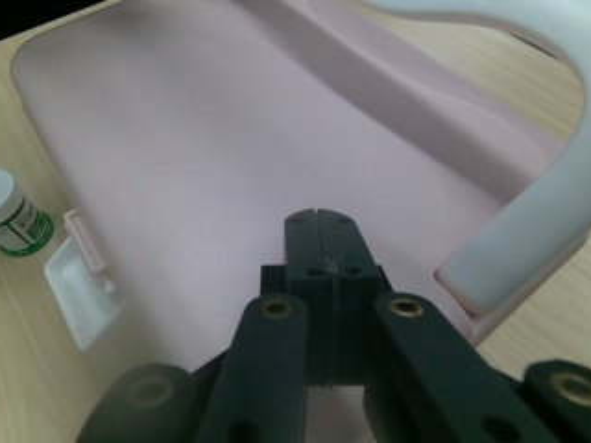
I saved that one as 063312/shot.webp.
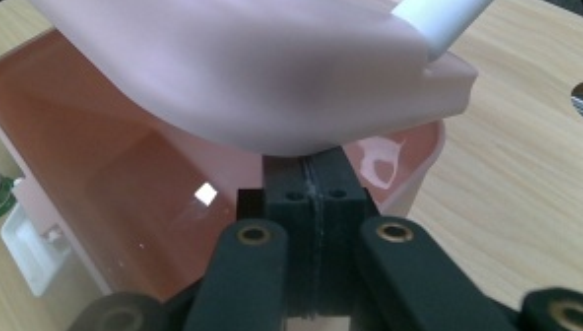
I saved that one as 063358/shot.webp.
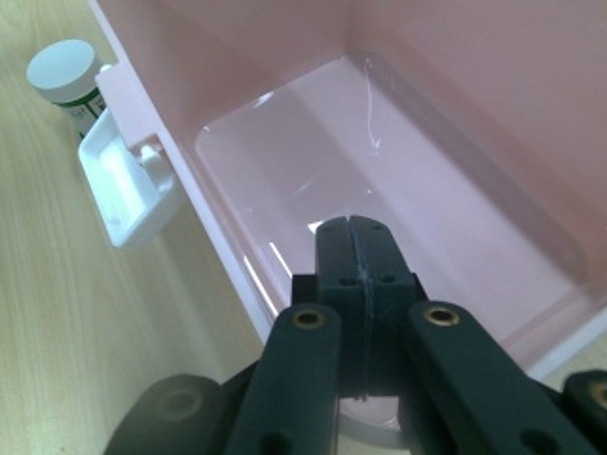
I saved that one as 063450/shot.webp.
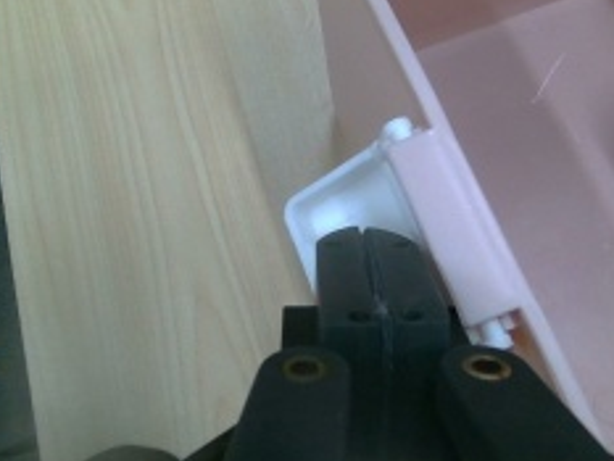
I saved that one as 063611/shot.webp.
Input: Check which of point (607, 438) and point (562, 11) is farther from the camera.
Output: Point (562, 11).
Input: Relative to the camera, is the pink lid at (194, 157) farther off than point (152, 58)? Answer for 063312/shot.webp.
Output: No.
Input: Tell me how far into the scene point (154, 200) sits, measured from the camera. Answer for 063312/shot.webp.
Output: 11 cm.
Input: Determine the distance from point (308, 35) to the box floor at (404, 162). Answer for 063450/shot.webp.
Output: 11 cm.
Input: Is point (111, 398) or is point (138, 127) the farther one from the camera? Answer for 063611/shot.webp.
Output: Point (138, 127).
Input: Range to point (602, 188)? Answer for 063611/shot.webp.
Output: 22 cm.
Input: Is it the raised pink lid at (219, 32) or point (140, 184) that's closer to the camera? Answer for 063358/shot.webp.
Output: The raised pink lid at (219, 32).
